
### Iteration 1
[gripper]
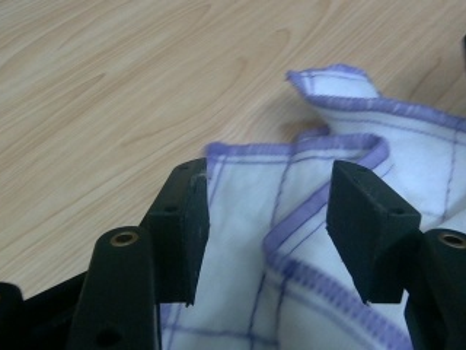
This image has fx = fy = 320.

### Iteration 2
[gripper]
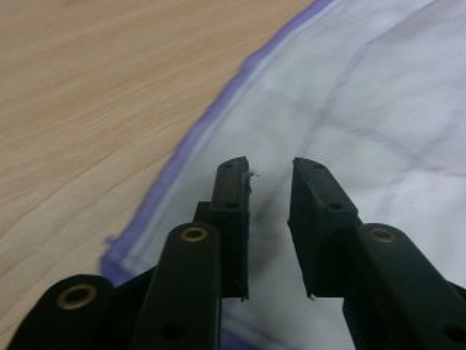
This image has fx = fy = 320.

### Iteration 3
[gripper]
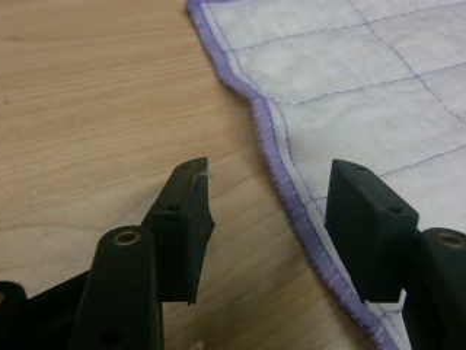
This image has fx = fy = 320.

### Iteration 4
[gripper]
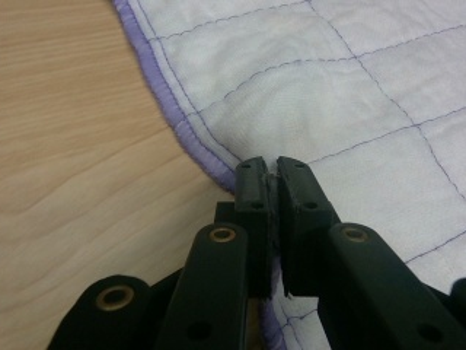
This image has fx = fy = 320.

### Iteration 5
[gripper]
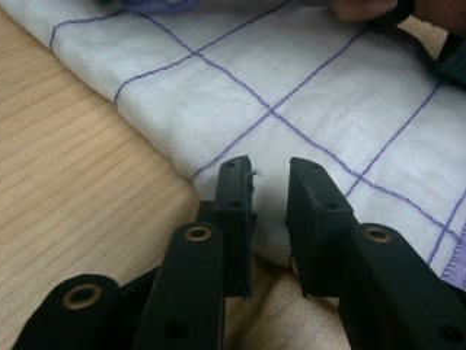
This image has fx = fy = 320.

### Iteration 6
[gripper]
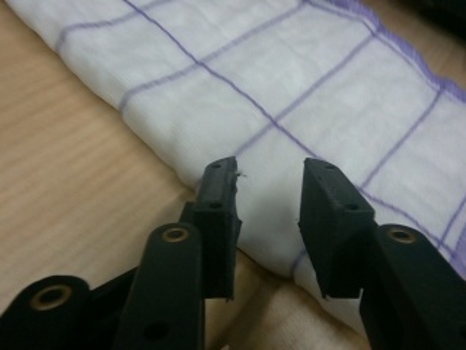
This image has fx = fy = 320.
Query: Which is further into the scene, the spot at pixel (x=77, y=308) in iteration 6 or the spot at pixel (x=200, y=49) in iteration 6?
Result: It's the spot at pixel (x=200, y=49) in iteration 6.
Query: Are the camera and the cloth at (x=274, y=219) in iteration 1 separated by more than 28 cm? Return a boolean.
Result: False
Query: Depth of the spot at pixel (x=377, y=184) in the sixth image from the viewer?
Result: Around 12.9 cm.
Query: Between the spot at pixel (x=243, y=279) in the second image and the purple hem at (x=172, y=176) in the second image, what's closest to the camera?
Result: That would be the spot at pixel (x=243, y=279) in the second image.
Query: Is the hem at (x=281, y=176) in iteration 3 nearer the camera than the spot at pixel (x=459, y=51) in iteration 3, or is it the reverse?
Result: The hem at (x=281, y=176) in iteration 3, I think.
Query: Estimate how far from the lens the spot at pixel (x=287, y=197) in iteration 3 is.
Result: 12.2 cm, roughly.
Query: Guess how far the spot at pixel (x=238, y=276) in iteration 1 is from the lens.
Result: Around 14.6 cm.
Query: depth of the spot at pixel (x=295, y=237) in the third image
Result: That's 11.4 cm.
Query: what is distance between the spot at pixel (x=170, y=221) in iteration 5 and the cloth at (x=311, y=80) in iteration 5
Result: I'd say 9.1 cm.
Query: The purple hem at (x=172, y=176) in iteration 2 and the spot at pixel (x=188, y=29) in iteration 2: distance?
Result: That's roughly 7.9 cm.
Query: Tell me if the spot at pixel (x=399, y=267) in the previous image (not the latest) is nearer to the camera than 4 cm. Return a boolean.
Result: False
